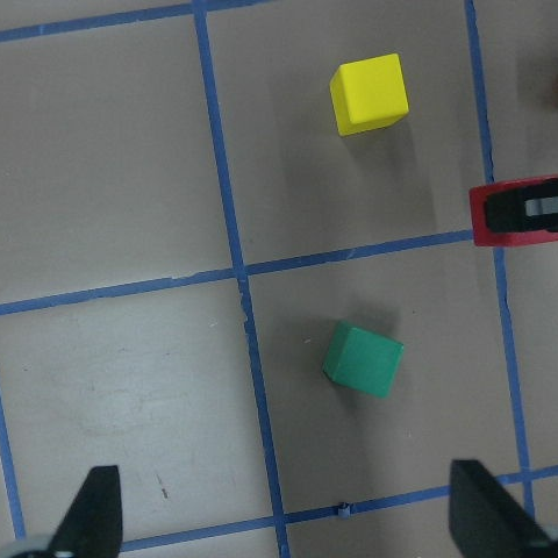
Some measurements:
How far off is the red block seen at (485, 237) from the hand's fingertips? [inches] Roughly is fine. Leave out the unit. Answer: 12
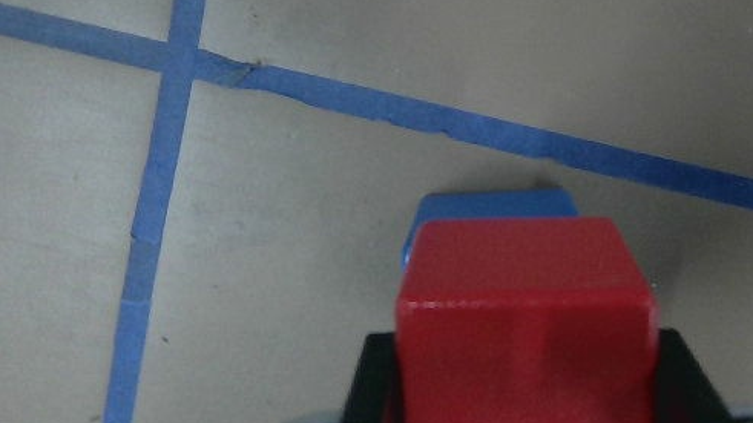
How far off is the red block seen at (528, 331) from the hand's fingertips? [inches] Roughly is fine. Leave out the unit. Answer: 1
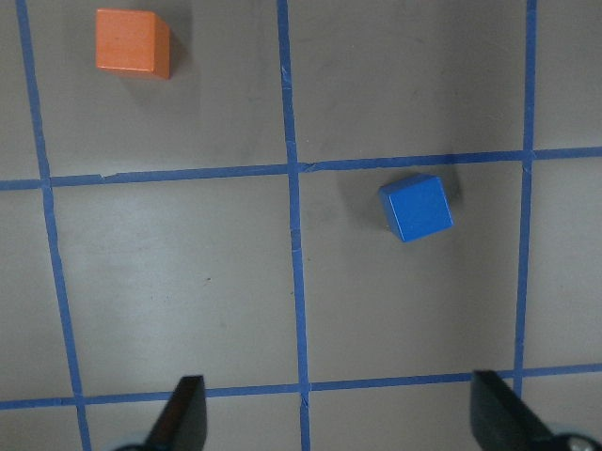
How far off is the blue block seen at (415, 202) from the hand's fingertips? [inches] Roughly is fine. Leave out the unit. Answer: 10
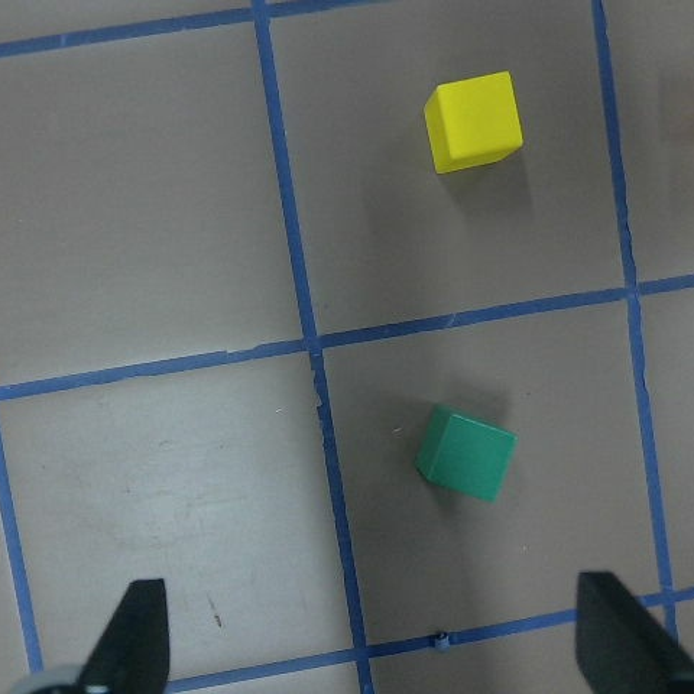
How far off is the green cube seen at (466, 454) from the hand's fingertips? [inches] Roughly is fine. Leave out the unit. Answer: 12
